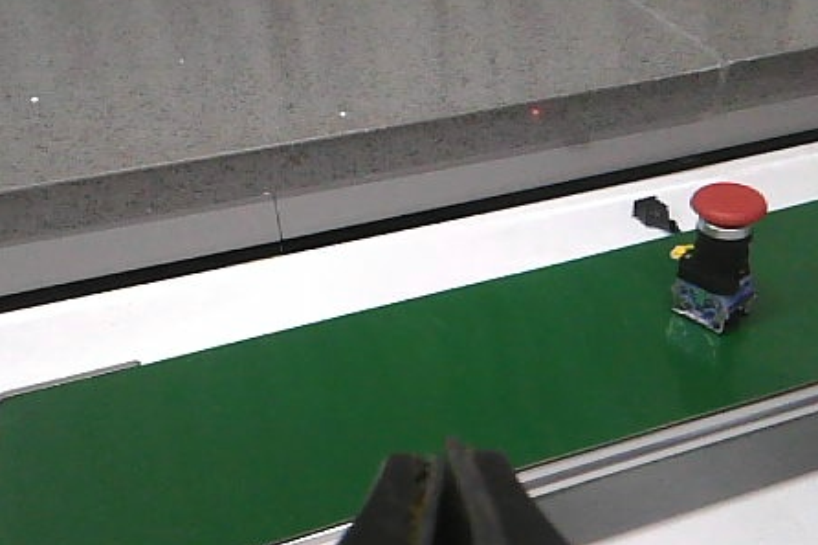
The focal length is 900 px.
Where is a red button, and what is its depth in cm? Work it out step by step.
Location: (727, 204)
Edge pixels: (692, 205), (765, 205)
Size in the image = 765 − 692 = 73 px
Actual size ≈ 3.6 cm
Depth = focal length × actual size / size in the image = 900 × 3.6 / 73 = 44.4 cm
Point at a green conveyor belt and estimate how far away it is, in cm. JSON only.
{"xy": [145, 474], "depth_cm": 43.7}
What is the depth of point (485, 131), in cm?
70.2
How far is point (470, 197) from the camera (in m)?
0.747
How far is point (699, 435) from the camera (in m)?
0.453
